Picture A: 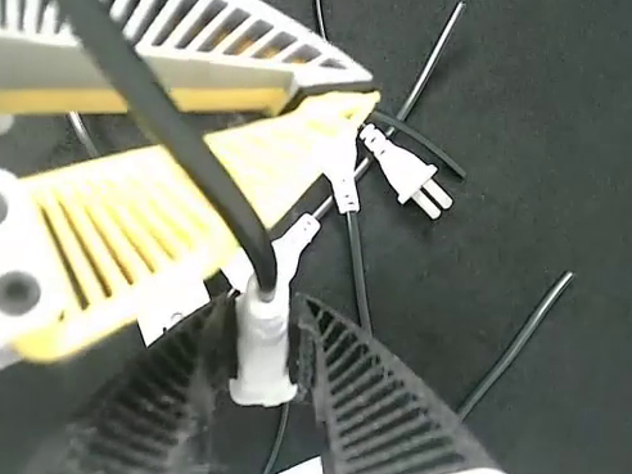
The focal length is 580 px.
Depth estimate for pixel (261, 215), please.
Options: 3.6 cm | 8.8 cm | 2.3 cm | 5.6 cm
8.8 cm
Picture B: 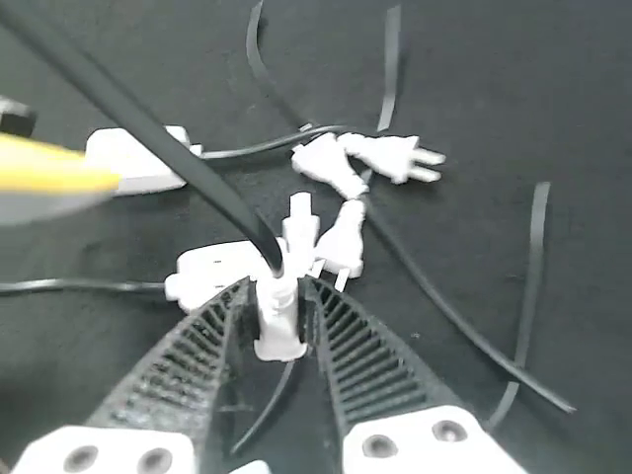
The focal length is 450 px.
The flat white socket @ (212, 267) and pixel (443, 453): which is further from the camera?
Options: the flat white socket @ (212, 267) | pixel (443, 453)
the flat white socket @ (212, 267)
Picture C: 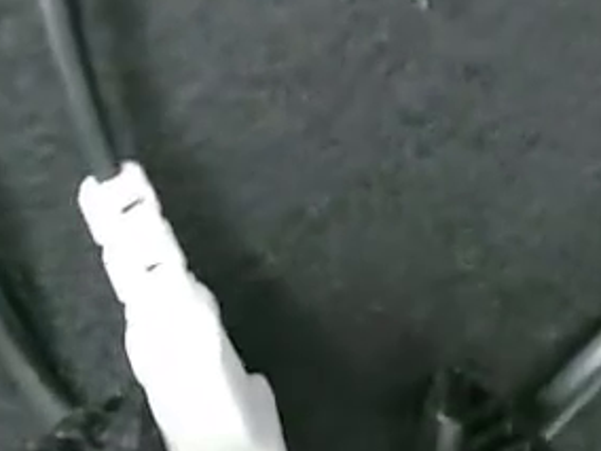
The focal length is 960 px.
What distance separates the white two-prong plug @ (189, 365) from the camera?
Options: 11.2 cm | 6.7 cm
11.2 cm
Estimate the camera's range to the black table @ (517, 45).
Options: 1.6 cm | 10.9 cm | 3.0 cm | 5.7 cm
10.9 cm
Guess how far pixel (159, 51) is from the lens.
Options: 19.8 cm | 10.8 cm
10.8 cm
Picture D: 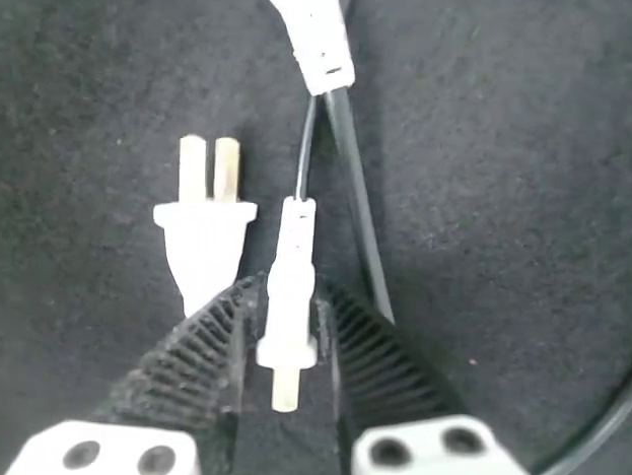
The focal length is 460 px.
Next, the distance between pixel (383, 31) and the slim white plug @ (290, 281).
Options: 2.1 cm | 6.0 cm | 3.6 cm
6.0 cm
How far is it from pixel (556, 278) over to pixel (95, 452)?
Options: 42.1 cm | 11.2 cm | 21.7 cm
11.2 cm
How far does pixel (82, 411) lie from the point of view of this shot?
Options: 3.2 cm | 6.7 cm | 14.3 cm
14.3 cm
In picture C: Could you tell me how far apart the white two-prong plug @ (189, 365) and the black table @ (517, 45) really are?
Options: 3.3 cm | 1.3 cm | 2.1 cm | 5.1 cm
5.1 cm
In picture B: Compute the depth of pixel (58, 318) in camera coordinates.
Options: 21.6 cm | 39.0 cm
21.6 cm
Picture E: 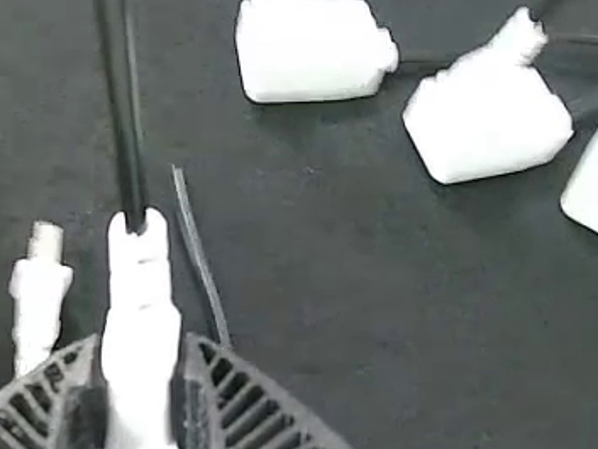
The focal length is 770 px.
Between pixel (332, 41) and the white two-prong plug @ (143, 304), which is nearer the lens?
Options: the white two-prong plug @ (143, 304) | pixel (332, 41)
the white two-prong plug @ (143, 304)
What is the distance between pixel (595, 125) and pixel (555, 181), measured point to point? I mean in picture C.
0.8 cm
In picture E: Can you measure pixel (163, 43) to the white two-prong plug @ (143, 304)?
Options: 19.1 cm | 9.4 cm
19.1 cm
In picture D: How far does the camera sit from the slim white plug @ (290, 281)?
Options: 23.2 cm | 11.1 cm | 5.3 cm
11.1 cm
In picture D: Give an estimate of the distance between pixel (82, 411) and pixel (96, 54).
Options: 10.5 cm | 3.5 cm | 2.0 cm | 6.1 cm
10.5 cm
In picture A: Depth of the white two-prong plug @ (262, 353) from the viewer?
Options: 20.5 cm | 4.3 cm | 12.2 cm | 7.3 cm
12.2 cm
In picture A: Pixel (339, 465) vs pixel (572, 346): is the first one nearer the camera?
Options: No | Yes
Yes
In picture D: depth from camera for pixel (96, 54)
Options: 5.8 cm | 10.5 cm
10.5 cm
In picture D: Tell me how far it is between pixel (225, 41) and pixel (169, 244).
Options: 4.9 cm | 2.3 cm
4.9 cm
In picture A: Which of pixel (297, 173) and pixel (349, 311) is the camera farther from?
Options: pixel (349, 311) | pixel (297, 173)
pixel (349, 311)
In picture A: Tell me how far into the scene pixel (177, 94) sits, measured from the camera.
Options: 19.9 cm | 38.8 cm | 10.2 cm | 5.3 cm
10.2 cm
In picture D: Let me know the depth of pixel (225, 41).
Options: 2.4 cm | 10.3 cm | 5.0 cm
10.3 cm
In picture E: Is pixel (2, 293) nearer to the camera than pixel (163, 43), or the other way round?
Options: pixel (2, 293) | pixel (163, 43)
pixel (2, 293)
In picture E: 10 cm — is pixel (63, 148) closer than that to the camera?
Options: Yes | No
No
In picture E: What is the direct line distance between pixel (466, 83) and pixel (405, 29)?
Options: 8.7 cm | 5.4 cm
5.4 cm
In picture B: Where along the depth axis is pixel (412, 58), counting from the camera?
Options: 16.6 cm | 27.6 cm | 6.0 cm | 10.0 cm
27.6 cm
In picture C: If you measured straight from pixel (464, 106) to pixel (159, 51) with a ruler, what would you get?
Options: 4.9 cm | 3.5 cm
3.5 cm
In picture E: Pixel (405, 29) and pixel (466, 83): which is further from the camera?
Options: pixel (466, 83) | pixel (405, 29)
pixel (405, 29)
